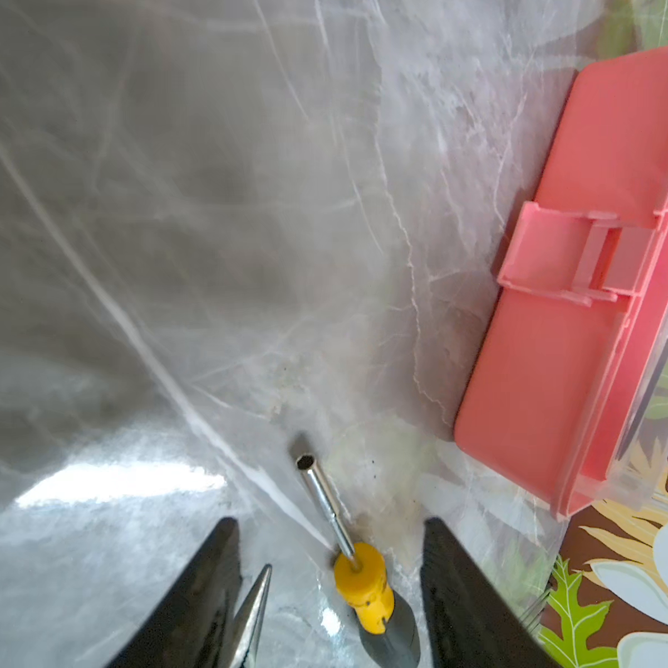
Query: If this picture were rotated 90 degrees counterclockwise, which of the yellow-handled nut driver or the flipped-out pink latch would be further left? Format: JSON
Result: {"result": "the flipped-out pink latch"}
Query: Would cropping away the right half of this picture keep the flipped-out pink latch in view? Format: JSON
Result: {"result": "no"}
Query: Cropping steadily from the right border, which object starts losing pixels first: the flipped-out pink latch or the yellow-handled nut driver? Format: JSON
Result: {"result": "the flipped-out pink latch"}
